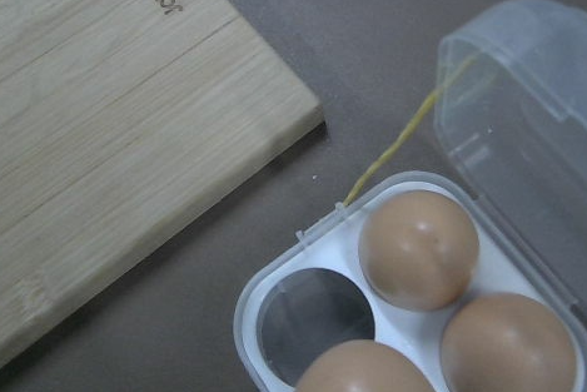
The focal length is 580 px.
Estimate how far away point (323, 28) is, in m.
0.298
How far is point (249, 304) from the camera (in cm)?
21.3
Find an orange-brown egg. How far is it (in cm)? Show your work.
Position in the image: (361, 382)
Opposite edges: (298, 383), (429, 383)
Apparent span = 429 − 298 = 131 px
Actual span ≈ 3.2 cm
Distance from the camera = focal length × actual span / apparent span = 580 × 3.2 / 131 = 14.2 cm
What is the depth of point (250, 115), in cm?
26.1
